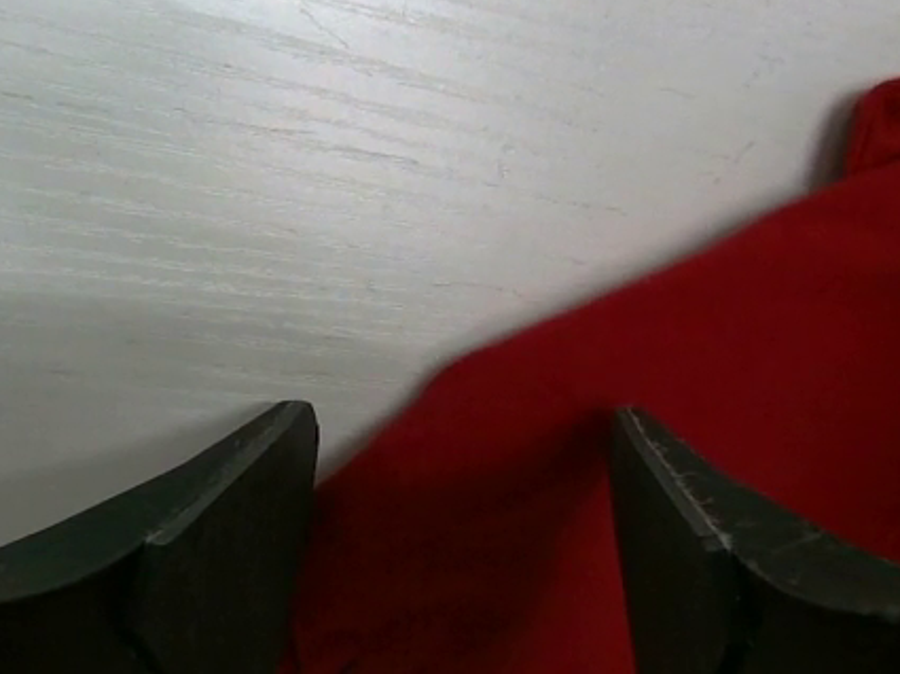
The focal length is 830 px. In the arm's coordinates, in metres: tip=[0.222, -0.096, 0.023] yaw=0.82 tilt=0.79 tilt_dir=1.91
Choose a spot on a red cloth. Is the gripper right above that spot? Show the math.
Red cloth: at (826, 348)
Spot straight below the gripper: (429, 402)
Offset right in the image: about 0.098 m
Offset up in the image: about 0.002 m
Image right, in the arm's axes = (cos(yaw), sin(yaw)) = (cos(0.82), sin(0.82)) = (0.682, 0.731)
Image up, in the arm's axes = (-sin(yaw), cos(yaw)) = (-0.731, 0.682)
Move = offset right * image right + offset up * image up = 0.098 * (0.682, 0.731) + 0.002 * (-0.731, 0.682) = (0.065, 0.073) m
Target = tip + move = (0.222, -0.096) + (0.065, 0.073) = (0.287, -0.023) m
Distance to move = sqrt(0.065^2 + 0.073^2) = 0.098 m
Lined up (within 0.02 m)? 0.098 >= 0.02, so no
